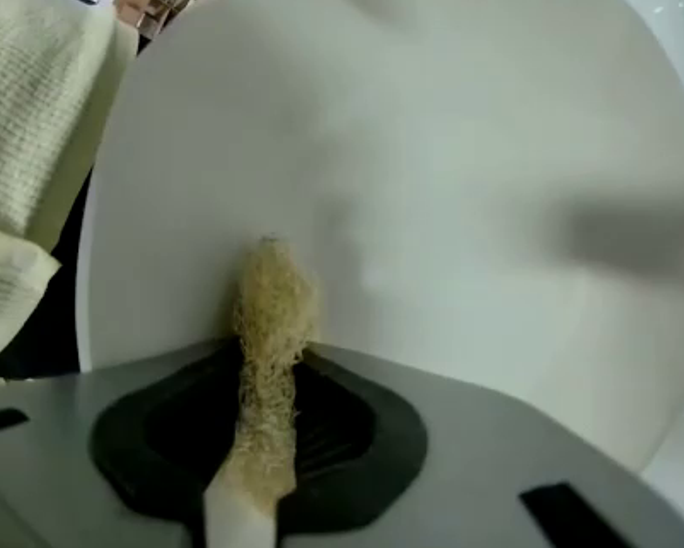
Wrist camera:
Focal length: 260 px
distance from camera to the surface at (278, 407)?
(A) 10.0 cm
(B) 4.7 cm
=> A
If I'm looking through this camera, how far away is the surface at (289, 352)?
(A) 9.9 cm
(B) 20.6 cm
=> A
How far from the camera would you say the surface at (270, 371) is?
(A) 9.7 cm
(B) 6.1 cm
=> A
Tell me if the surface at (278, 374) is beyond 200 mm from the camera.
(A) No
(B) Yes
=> A
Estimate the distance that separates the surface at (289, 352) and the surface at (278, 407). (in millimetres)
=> 24 mm
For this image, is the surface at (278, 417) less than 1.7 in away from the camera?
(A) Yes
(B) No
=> B
